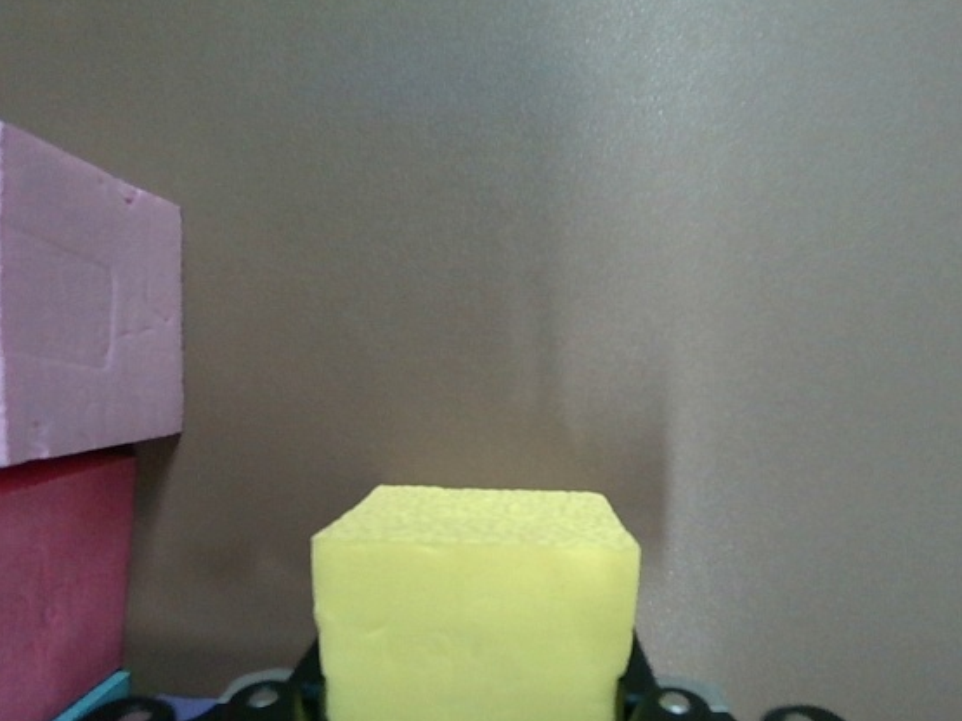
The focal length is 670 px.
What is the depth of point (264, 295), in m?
0.175
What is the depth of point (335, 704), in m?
0.122
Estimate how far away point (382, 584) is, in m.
0.120
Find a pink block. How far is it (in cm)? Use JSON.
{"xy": [71, 248], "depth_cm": 13.2}
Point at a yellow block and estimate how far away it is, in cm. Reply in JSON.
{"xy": [475, 609], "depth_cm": 12.1}
